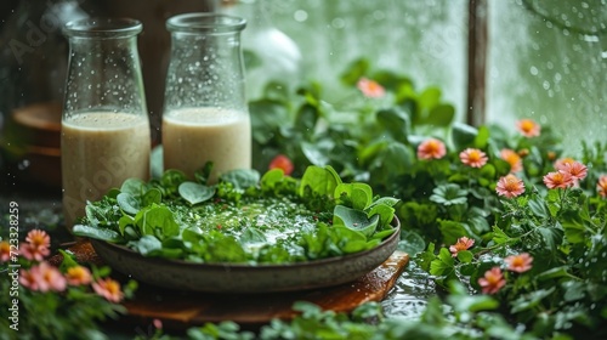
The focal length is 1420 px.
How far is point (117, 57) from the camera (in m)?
1.235
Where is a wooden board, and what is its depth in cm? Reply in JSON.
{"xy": [247, 304], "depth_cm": 106.3}
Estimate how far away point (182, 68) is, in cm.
127.2
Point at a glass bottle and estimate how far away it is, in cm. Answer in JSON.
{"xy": [102, 113], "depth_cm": 124.1}
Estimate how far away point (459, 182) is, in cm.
125.6
